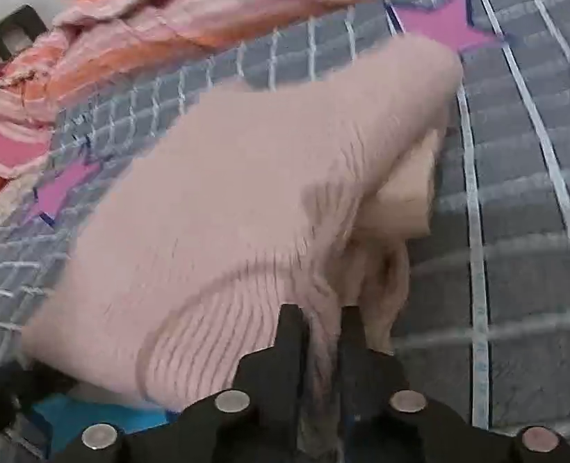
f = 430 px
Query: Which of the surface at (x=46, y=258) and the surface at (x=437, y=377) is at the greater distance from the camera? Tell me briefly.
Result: The surface at (x=46, y=258), I'd say.
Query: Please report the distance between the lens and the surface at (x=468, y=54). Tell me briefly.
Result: Roughly 28 centimeters.
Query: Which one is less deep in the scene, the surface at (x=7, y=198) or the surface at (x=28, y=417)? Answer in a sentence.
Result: It's the surface at (x=28, y=417).
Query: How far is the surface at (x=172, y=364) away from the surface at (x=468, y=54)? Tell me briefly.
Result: Estimated: 29 centimeters.
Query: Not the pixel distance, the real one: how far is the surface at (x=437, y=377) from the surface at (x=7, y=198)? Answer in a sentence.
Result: It's about 77 centimeters.
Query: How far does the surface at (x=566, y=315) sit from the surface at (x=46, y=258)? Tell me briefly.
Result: approx 40 centimeters
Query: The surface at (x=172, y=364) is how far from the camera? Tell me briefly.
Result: 13 centimeters or so.
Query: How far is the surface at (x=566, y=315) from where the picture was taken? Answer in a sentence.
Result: It's 12 centimeters away.
